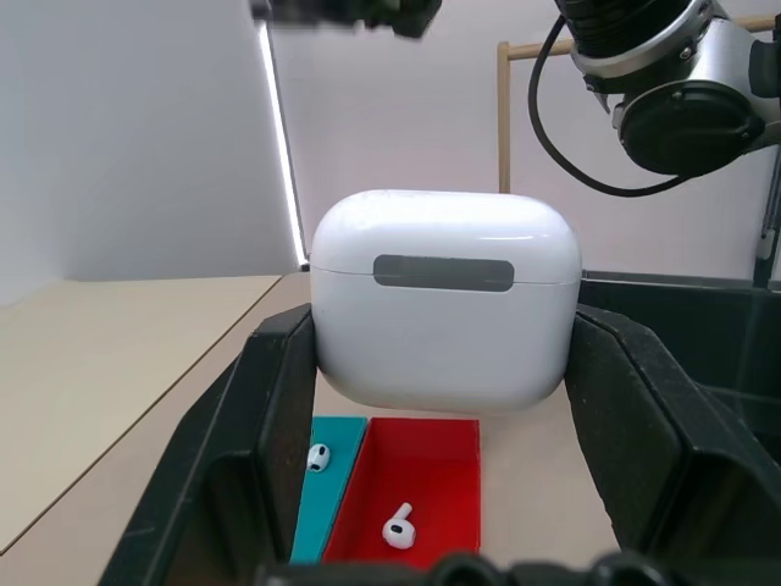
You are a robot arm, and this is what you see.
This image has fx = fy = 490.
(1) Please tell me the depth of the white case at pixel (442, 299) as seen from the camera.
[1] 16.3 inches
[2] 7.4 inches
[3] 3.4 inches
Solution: 3
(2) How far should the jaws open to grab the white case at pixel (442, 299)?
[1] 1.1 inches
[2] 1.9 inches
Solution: 2
